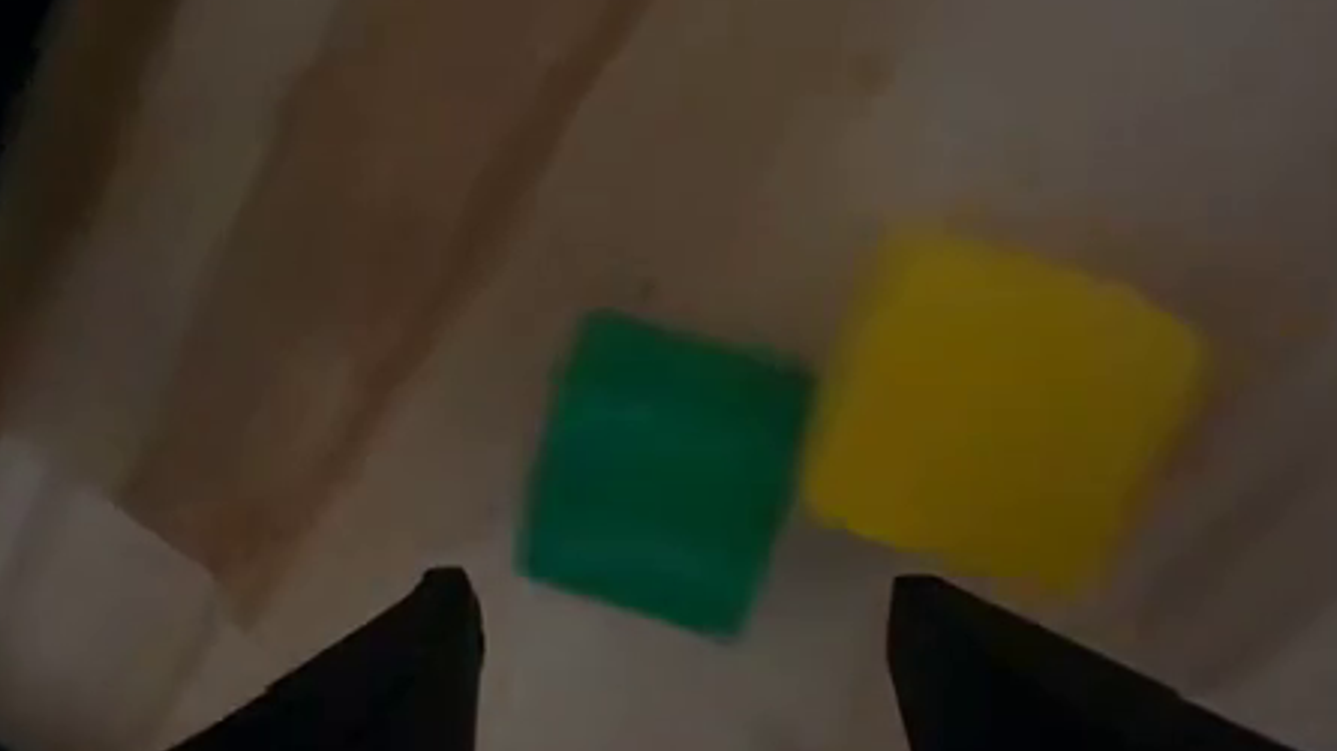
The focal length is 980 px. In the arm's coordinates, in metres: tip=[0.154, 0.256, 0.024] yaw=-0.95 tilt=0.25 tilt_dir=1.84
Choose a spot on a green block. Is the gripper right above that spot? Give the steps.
Green block: pixel (662, 470)
Where the gripper would land: (711, 603)
Error right in the picture ≈ -0.006 m
Error up in the picture ≈ 0.017 m
Picture right, in the arm's axes = (cos(yaw), sin(yaw)) = (cos(-0.95), sin(-0.95)) = (0.582, -0.813)
Picture up, in the arm's axes = (-sin(yaw), cos(yaw)) = (0.813, 0.582)
Move = error right × picture right + error up × picture up = -0.006 × (0.582, -0.813) + 0.017 × (0.813, 0.582) = (0.010, 0.015) m
Goal = tip + move = (0.154, 0.256) + (0.010, 0.015) = (0.164, 0.271) m
Length of the move = √(0.010² + 0.015²) = 0.018 m
Lined up (within 0.02 m)? 0.018 < 0.02, so yes
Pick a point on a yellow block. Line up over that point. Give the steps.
Yellow block: pixel (1001, 407)
Where the gripper would land: (711, 603)
Error right in the picture ≈ 0.028 m
Error up in the picture ≈ 0.028 m
Picture right, in the arm's axes = (cos(yaw), sin(yaw)) = (cos(-0.95), sin(-0.95)) = (0.582, -0.813)
Picture up, in the arm's axes = (-sin(yaw), cos(yaw)) = (0.813, 0.582)
Move = error right × picture right + error up × picture up = 0.028 × (0.582, -0.813) + 0.028 × (0.813, 0.582) = (0.039, -0.006) m
Goal = tip + move = (0.154, 0.256) + (0.039, -0.006) = (0.193, 0.250) m
Length of the move = √(0.039² + (-0.006)²) = 0.039 m
Already lined up (within 0.02 m)? 0.039 ≥ 0.02, so no
